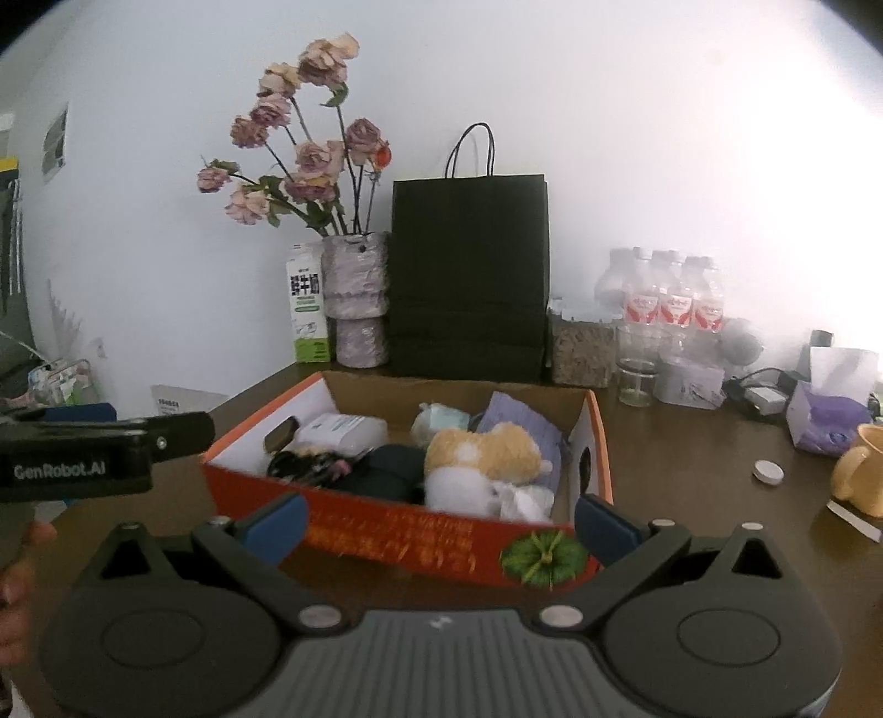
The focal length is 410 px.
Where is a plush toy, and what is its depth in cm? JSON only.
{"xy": [461, 467], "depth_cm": 33.1}
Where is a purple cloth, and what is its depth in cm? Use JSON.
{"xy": [504, 407], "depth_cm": 42.5}
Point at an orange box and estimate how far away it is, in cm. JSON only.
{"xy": [418, 539], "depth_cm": 27.0}
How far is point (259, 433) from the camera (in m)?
0.39
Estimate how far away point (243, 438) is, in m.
0.36
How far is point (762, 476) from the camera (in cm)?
35.9
